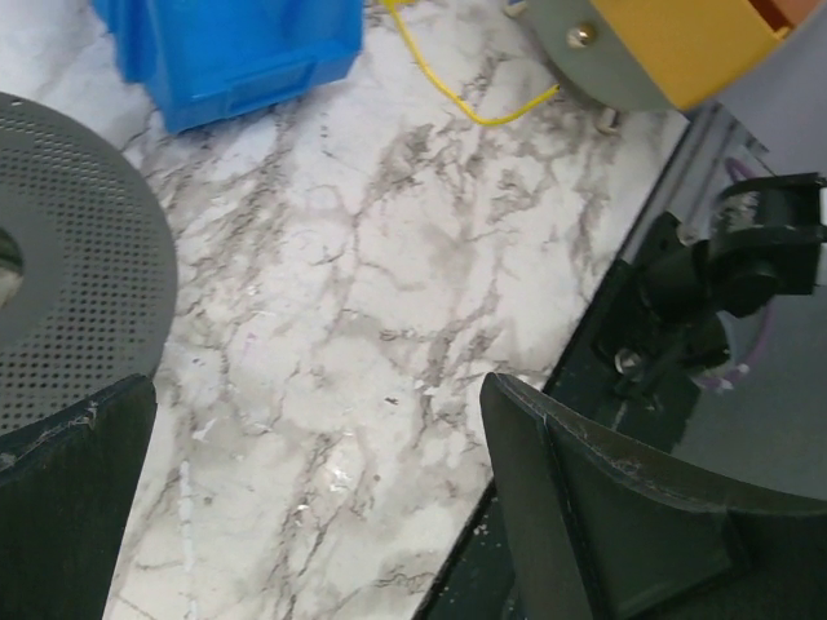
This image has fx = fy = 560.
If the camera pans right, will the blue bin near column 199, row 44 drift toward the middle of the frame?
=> No.
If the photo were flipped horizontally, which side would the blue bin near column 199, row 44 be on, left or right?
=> Right.
